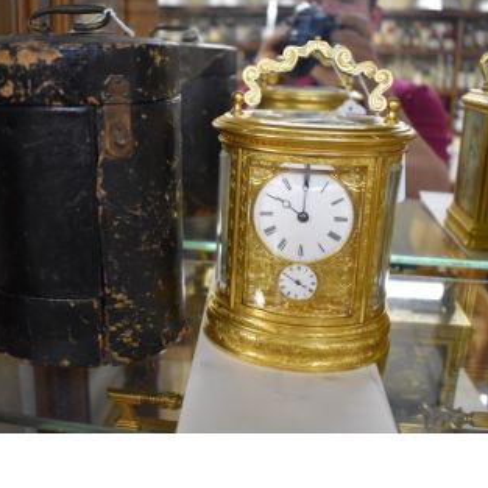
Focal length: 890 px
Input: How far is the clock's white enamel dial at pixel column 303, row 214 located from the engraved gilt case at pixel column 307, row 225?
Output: 0.7 cm
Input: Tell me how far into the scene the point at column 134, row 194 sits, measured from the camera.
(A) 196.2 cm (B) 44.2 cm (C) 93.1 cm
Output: B
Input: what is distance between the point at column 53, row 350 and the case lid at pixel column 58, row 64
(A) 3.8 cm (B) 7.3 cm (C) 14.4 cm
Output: C
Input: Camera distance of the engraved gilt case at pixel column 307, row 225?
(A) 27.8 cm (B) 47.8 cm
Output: B
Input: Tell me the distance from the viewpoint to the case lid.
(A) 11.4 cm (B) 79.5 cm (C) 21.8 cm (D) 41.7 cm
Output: D
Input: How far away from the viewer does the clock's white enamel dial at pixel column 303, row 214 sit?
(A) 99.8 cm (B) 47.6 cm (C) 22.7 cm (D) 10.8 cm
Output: B
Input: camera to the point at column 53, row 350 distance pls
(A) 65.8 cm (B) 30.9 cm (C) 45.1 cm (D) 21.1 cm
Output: C
